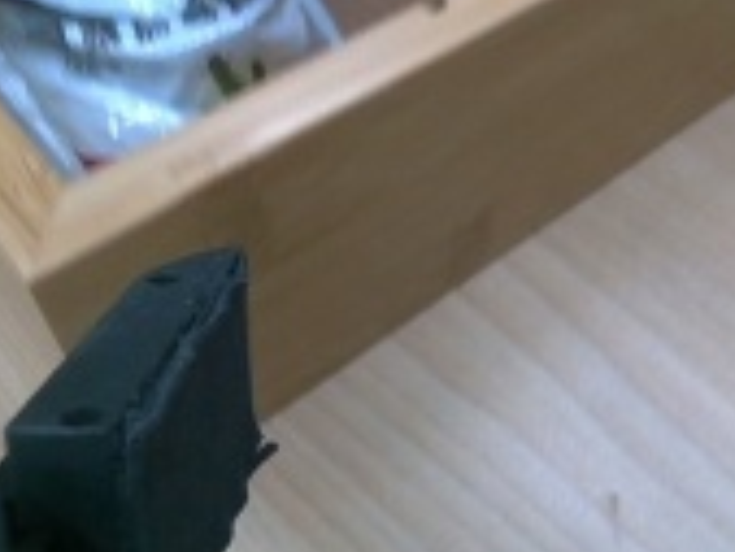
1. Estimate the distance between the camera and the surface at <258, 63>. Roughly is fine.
18 cm.
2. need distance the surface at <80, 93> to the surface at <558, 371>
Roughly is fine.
11 cm.
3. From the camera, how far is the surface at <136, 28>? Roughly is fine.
17 cm.
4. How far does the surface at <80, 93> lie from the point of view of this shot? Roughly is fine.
17 cm.
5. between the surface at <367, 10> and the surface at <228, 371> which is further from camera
The surface at <367, 10>.
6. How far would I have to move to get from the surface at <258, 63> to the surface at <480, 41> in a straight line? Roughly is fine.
4 cm.
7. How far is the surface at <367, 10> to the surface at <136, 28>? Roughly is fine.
4 cm.
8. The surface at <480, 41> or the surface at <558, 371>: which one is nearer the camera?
The surface at <480, 41>.
